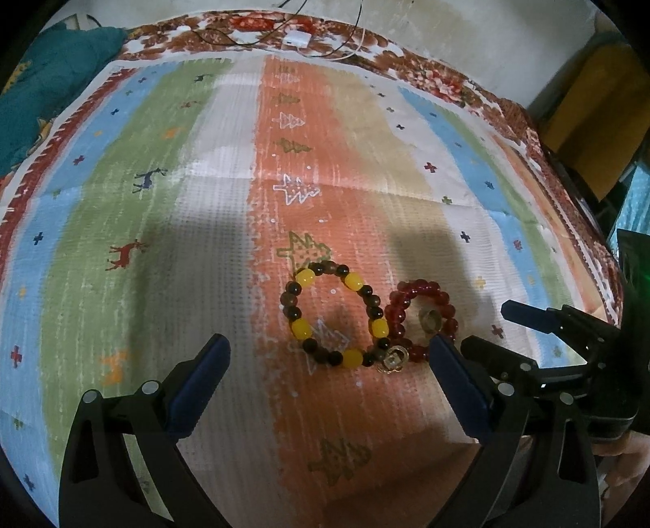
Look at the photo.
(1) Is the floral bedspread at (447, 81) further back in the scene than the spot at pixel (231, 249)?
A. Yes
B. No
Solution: A
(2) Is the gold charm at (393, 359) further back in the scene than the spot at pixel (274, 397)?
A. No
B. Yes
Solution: B
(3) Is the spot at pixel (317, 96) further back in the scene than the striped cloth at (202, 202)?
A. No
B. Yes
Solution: B
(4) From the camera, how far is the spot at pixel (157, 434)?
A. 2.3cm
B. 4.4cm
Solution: B
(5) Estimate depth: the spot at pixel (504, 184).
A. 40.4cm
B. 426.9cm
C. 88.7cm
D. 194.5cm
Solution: A
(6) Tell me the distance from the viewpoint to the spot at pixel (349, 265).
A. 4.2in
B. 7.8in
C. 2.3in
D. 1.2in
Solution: B
